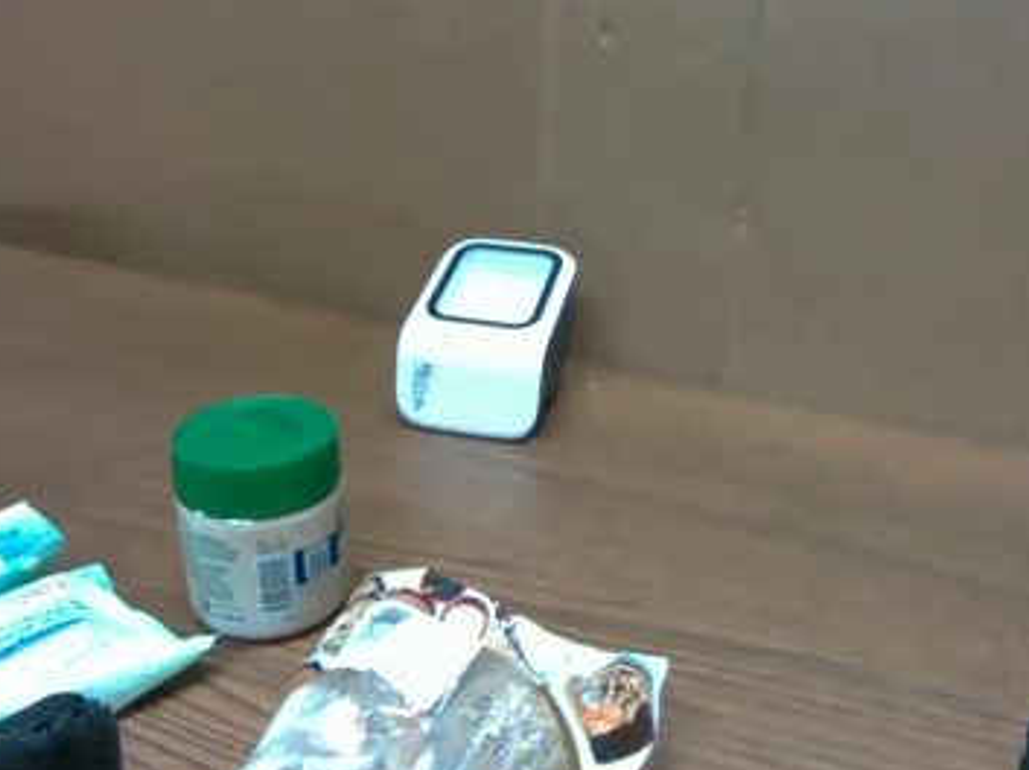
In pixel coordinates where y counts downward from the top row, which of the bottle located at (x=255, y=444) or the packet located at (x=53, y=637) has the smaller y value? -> The bottle
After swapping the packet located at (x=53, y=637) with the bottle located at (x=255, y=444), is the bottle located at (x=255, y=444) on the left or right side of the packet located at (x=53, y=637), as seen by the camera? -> Left
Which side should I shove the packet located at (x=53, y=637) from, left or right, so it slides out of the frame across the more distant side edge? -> Left
